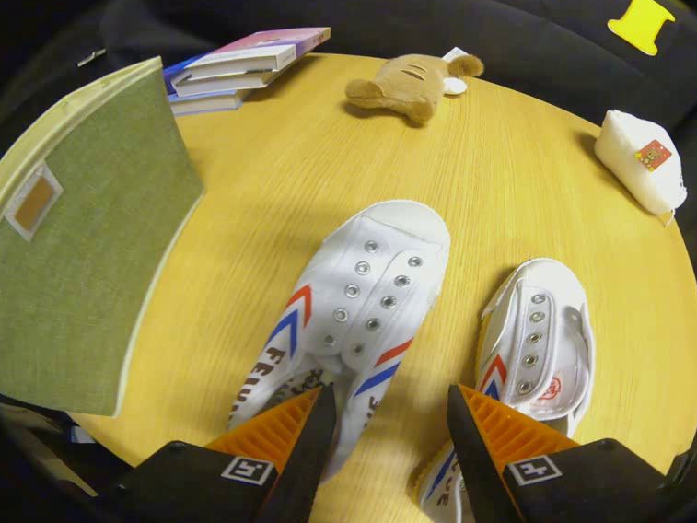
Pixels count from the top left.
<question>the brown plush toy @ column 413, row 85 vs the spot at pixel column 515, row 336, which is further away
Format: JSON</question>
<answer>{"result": "brown plush toy @ column 413, row 85"}</answer>
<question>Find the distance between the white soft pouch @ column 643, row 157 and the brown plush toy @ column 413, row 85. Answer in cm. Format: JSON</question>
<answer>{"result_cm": 33}</answer>
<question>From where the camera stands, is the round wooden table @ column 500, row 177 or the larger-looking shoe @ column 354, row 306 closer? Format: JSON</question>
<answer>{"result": "larger-looking shoe"}</answer>
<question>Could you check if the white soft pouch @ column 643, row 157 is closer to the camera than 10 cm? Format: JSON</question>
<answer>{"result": false}</answer>
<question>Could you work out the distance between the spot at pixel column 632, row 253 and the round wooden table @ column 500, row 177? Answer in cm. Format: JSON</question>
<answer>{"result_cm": 20}</answer>
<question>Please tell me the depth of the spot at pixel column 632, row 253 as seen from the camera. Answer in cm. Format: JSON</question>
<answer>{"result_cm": 24}</answer>
